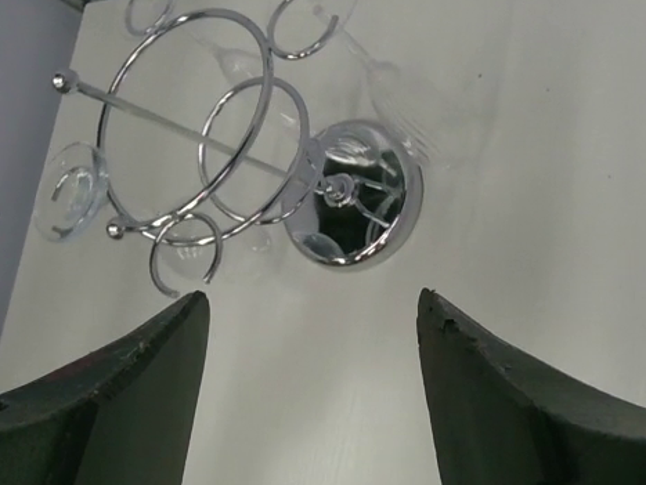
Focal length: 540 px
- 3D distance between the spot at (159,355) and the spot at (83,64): 84.6 cm
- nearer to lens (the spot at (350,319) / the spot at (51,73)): The spot at (350,319)
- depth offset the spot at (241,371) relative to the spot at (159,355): 45.5 cm
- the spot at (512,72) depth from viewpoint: 46.4 cm
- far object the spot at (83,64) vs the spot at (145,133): The spot at (83,64)
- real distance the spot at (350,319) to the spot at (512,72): 26.2 cm
